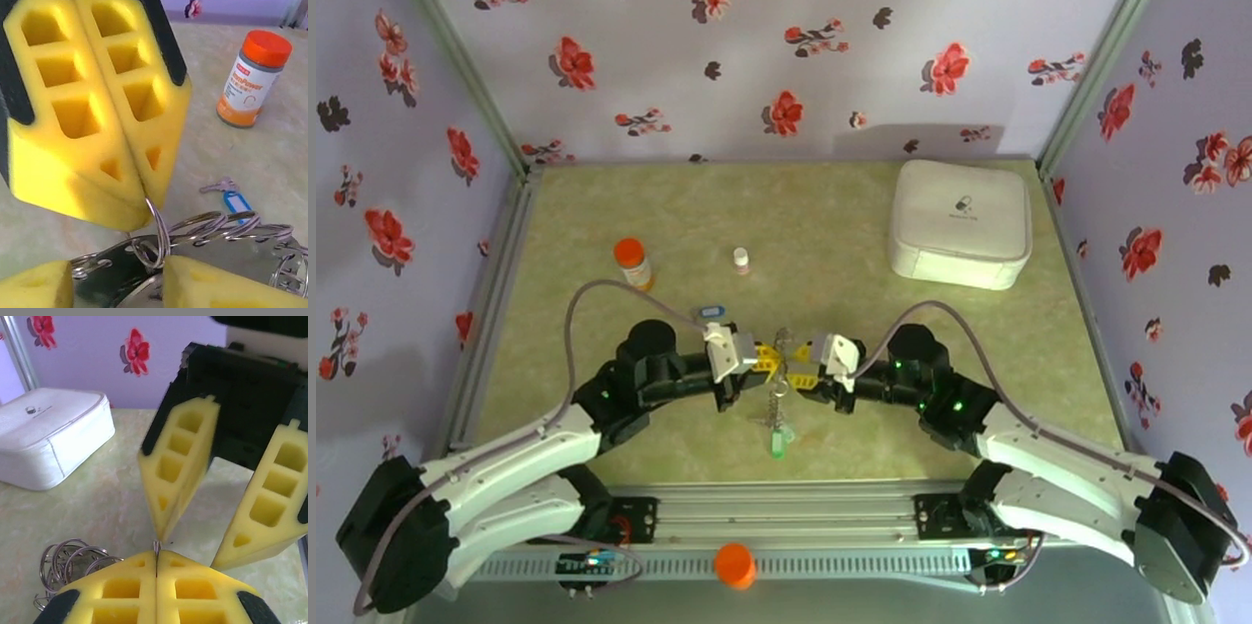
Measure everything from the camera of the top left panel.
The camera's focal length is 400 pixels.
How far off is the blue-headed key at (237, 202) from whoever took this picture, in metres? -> 0.40 metres
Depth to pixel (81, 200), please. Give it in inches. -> 4 inches
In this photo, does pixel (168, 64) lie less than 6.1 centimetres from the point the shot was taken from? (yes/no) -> no
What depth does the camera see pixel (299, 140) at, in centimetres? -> 51 centimetres
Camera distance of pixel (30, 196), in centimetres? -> 10 centimetres
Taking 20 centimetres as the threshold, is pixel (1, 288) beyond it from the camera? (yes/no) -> no
